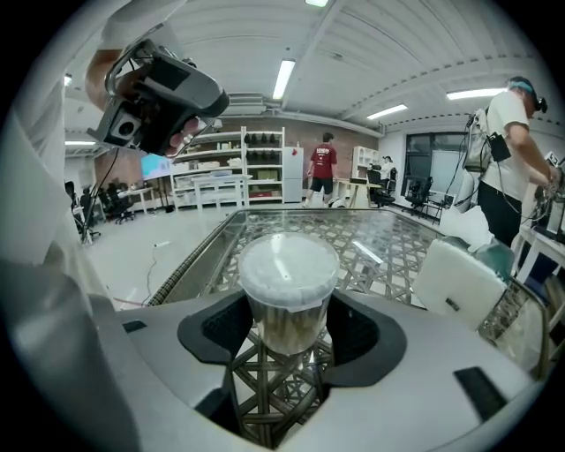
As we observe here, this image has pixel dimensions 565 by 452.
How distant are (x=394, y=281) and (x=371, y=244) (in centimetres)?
11.4

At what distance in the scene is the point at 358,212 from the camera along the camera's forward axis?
0.460m

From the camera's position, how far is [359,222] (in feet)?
1.255

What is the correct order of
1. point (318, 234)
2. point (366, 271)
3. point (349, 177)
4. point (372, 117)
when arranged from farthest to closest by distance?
point (349, 177), point (372, 117), point (318, 234), point (366, 271)

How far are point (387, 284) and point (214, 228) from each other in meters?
2.197

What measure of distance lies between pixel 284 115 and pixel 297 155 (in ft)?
4.200

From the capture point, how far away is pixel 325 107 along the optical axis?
2.986 metres

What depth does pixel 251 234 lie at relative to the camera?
11.74 inches

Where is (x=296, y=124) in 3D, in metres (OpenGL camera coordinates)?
(0.214, 2.936, -3.373)

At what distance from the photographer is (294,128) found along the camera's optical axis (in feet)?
11.164

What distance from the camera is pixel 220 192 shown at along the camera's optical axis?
1.601 metres

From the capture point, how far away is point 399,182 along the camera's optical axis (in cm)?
364.3

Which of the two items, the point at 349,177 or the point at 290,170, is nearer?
the point at 290,170

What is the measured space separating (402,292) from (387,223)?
301mm

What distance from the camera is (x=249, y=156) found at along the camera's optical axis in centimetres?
300.1

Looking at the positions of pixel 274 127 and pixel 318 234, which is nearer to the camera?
pixel 318 234

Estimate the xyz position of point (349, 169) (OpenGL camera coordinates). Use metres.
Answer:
(2.080, 1.928, -4.180)

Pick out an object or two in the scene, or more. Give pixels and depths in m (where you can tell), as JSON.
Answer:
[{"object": "lattice-patterned glass counter", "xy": [384, 234]}, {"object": "cotton swab container", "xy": [288, 296], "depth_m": 0.059}]
